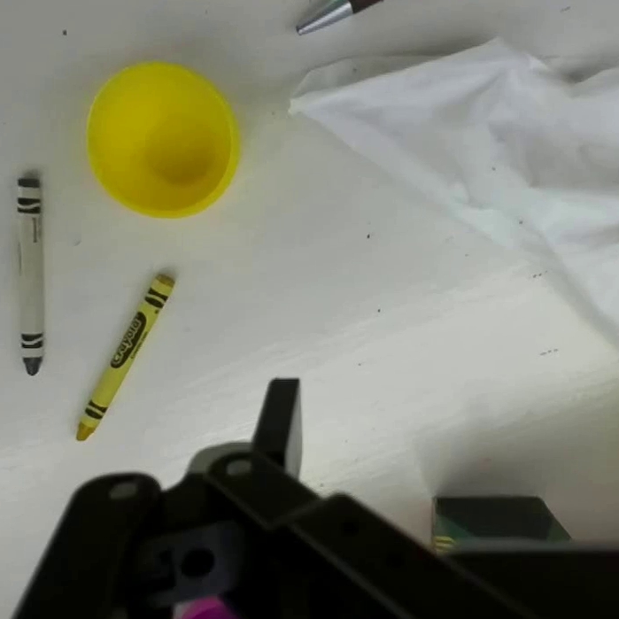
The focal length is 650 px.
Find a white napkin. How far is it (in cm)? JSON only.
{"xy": [546, 151], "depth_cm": 29.9}
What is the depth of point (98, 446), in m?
0.311
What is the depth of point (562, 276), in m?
0.309
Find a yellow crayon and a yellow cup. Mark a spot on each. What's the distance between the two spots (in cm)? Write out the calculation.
Yellow crayon: at (160, 290), depth ≈ 29.4 cm
Yellow cup: at (164, 140), depth ≈ 28.6 cm
Difference in the image plane ≈ 6.6 cm
Depth difference = 29.4 − 28.6 = 0.8 cm
Straight-line distance = √(difference in the image plane² + depth difference²) = √(6.6² + 0.8²) = 6.6 cm
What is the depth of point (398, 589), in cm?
8.0
